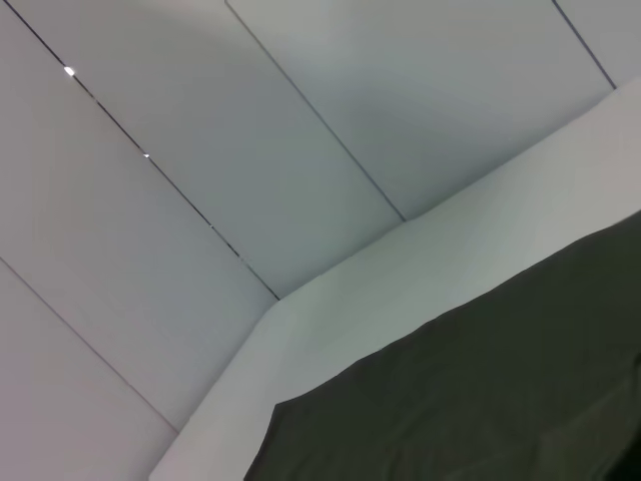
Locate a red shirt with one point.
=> red shirt not found
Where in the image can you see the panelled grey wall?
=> x=251, y=150
